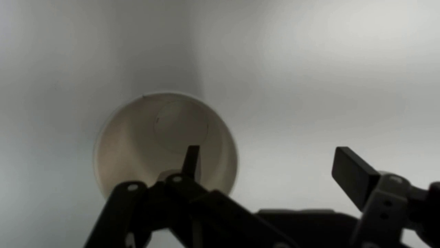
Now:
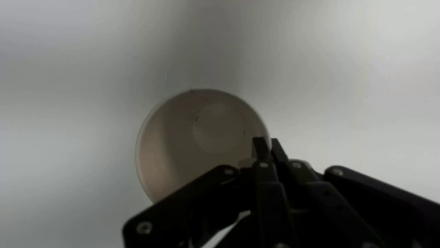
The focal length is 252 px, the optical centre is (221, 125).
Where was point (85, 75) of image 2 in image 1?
[61, 199]
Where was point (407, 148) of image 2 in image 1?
hidden
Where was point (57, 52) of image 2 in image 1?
[16, 179]
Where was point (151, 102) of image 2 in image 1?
hidden
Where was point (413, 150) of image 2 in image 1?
hidden
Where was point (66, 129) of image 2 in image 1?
out of view
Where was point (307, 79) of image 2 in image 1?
[320, 152]
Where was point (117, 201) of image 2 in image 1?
out of view
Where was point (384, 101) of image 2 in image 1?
[401, 158]
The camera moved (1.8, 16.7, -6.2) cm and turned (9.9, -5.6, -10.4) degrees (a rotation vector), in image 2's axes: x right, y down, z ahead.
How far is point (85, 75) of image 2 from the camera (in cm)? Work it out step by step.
In image 1: (61, 199)
Lens distortion: small
Without the rotation = (61, 199) rotated by (-9.9, 5.6, 10.4) degrees = (72, 214)
Shift in y = 214 - 75 = 139 px
Pixels from centre = 214 - 125 = 89 px
Depth = (focal length · move down - pixels from centre · move ahead) / shift = (252 · 16.7 - 89 · (-6.2)) / 139 = (4208.4 - (-551.8)) / 139 = 4760.2 / 139 = 34.2 cm
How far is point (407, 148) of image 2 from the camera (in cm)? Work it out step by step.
In image 1: hidden, so can't triangulate
Estimated depth ≈ 33.8 cm
